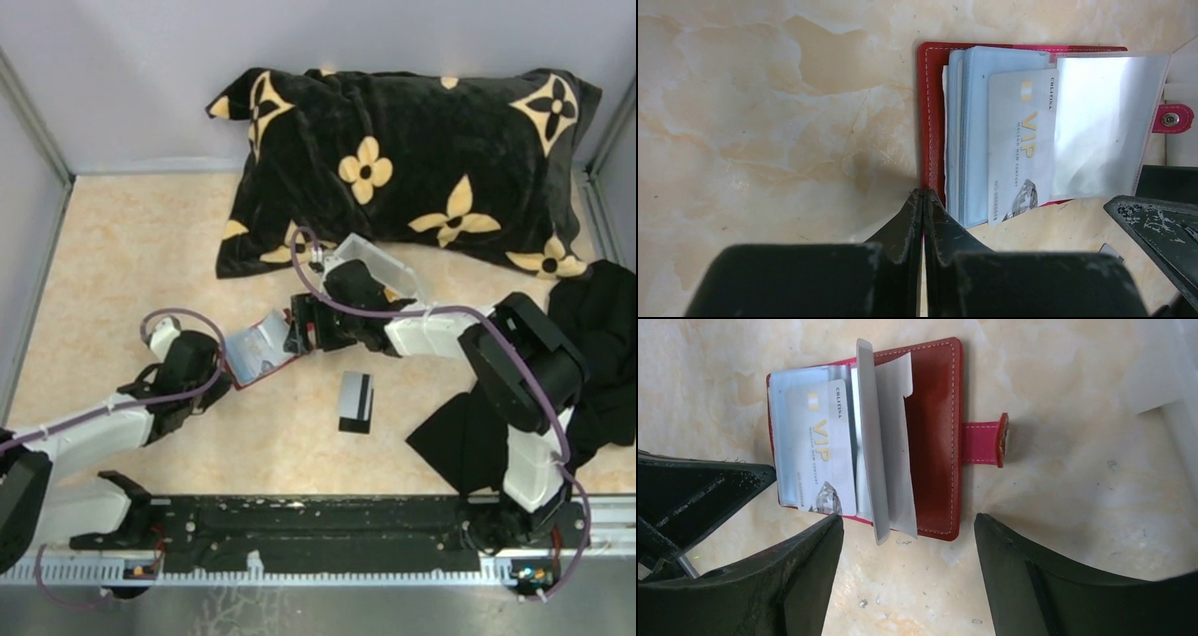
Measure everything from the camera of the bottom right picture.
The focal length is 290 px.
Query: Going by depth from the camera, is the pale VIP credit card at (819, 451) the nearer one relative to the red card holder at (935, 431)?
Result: no
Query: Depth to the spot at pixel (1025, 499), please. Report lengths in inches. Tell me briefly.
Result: The depth of the spot at pixel (1025, 499) is 5.5 in.
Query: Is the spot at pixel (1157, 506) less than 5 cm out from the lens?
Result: no
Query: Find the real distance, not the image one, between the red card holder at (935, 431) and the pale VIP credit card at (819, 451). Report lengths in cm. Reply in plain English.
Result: Straight-line distance, the red card holder at (935, 431) to the pale VIP credit card at (819, 451): 8.1 cm.
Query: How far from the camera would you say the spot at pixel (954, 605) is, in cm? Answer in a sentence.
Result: The camera is separated from the spot at pixel (954, 605) by 16.9 cm.
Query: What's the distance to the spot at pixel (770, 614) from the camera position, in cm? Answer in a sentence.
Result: The distance from the camera to the spot at pixel (770, 614) is 7.5 cm.
